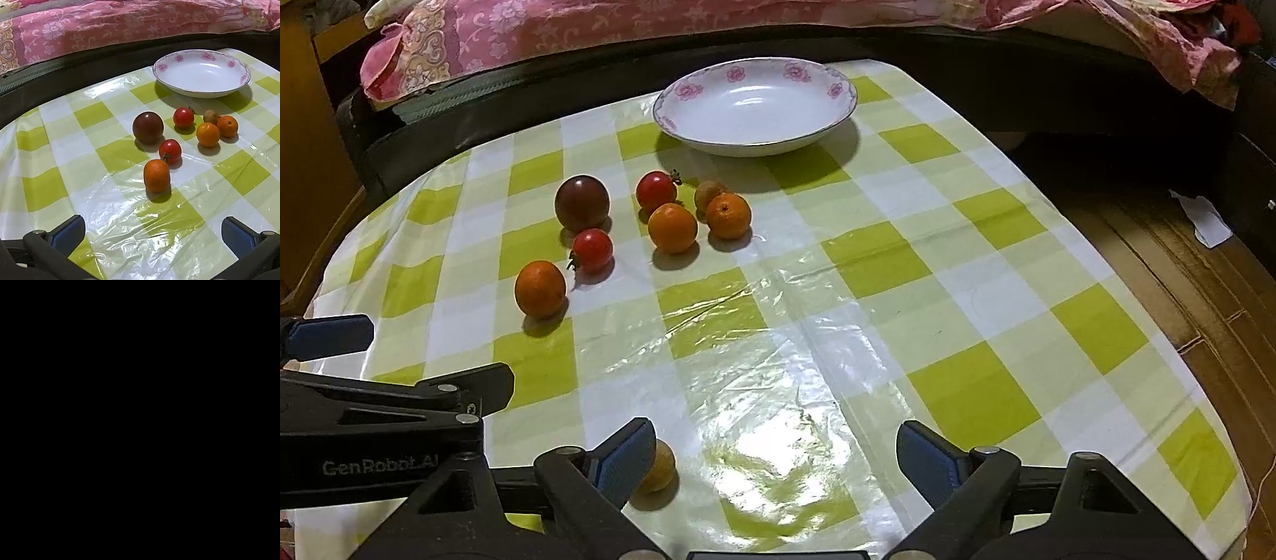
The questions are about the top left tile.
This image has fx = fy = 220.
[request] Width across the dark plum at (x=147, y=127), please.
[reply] 43 mm
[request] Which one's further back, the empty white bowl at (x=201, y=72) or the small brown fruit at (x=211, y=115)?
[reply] The empty white bowl
